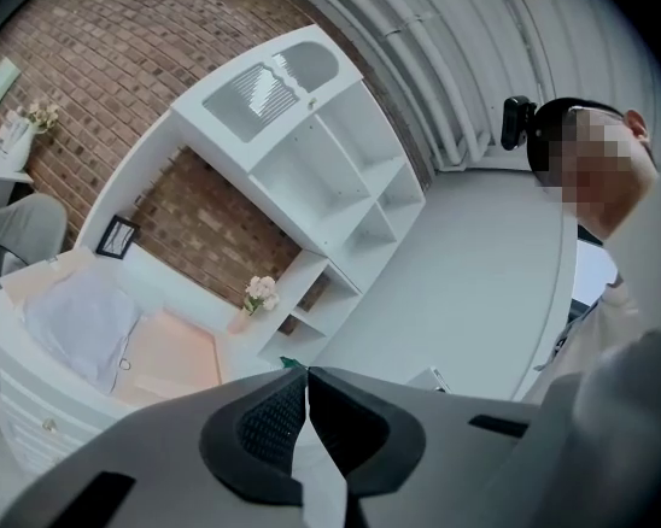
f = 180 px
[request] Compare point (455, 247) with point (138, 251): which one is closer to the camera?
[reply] Point (138, 251).
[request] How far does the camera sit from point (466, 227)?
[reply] 111.0 cm.
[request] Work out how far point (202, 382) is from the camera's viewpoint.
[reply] 32.7 cm.
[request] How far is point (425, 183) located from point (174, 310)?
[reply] 192.0 cm.
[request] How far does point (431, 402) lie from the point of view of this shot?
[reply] 5.7 cm.
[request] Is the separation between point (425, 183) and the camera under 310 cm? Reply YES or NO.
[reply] YES.
